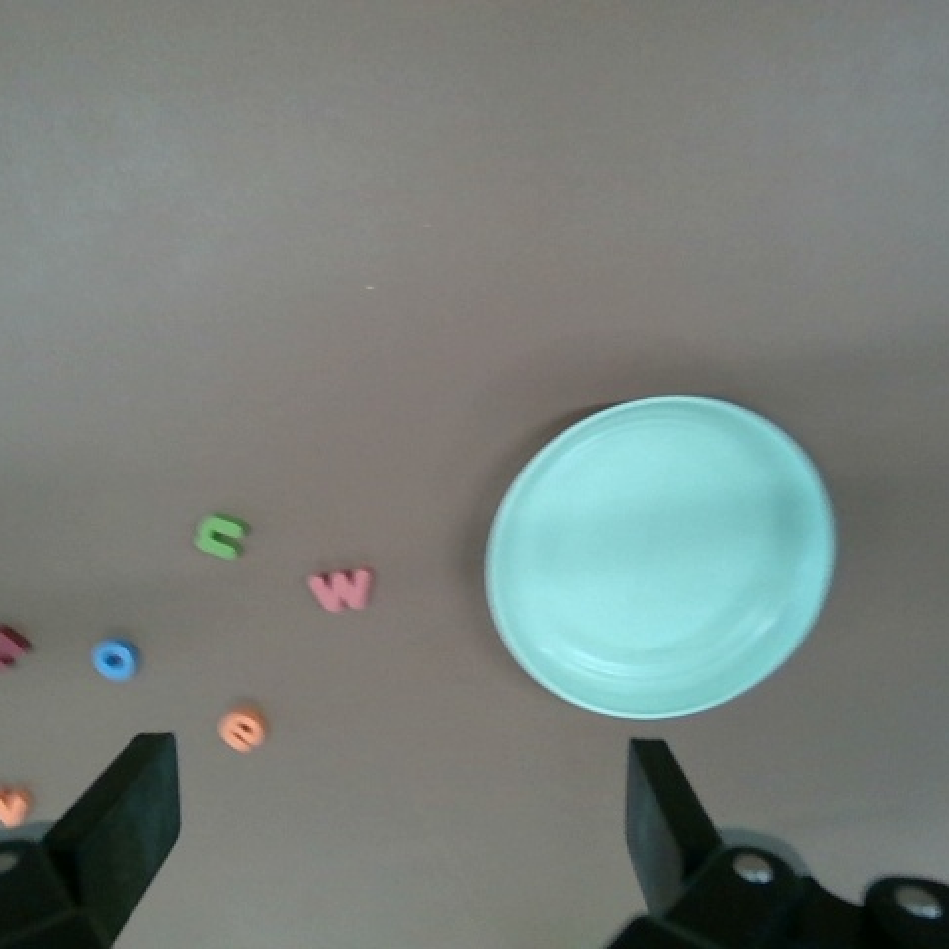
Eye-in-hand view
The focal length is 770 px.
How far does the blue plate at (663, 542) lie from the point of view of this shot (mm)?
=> 453 mm.
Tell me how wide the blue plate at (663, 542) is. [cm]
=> 19.9 cm.
